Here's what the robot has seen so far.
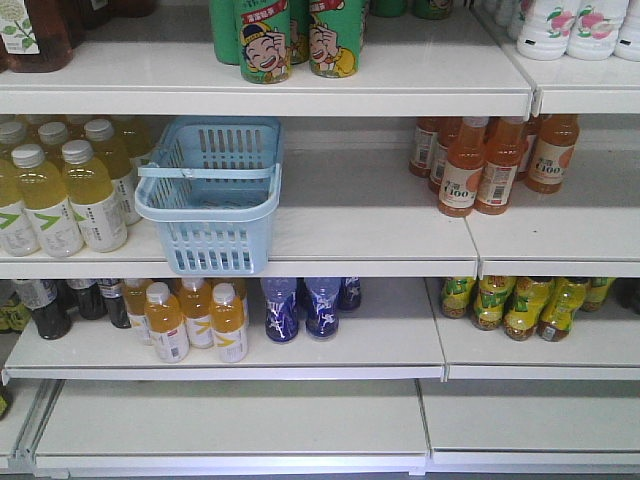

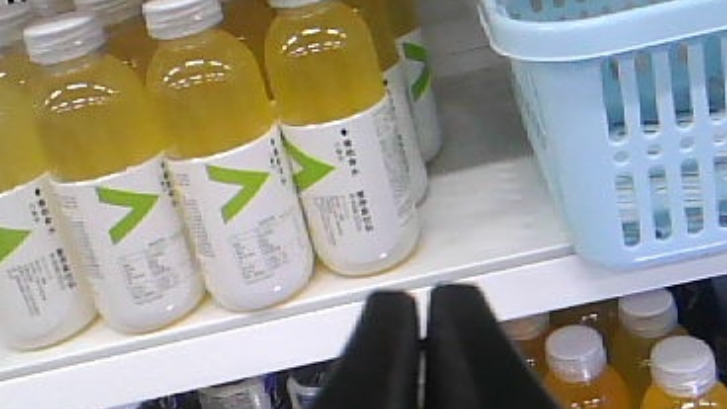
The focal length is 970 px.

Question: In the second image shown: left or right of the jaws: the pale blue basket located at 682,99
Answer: Right

